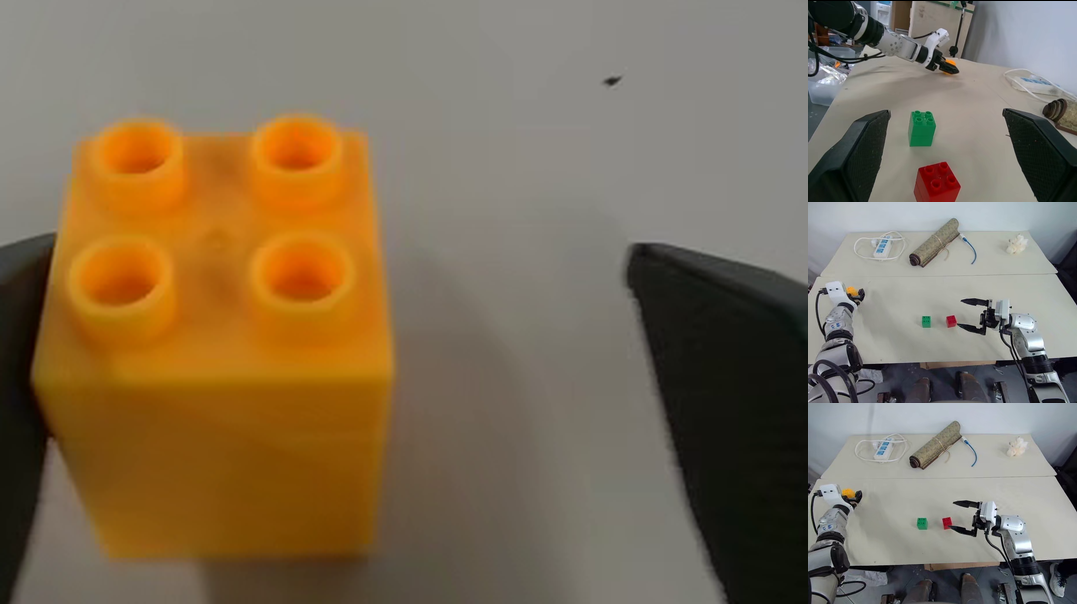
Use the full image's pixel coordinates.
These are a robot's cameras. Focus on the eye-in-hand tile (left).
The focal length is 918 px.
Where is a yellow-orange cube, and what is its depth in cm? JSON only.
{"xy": [221, 336], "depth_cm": 7.9}
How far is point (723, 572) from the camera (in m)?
0.08
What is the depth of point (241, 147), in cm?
9.4
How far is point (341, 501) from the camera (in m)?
0.09
